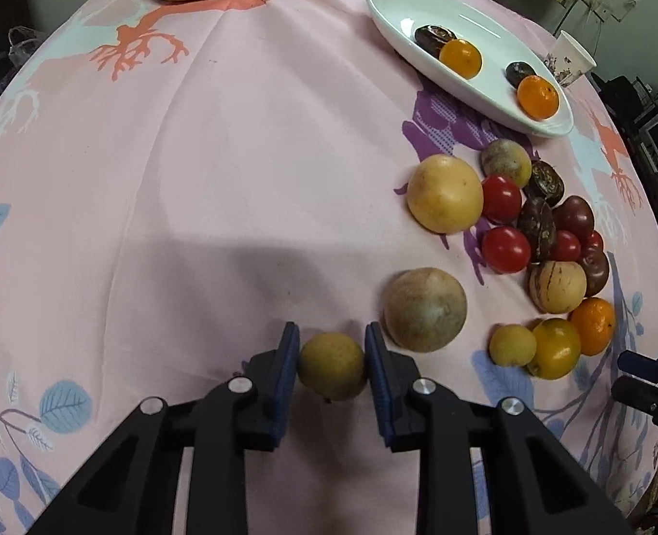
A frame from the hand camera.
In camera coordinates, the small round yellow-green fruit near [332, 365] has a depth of ten centimetres.
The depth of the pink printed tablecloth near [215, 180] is fourteen centimetres.
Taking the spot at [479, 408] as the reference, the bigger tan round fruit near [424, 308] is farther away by five centimetres.
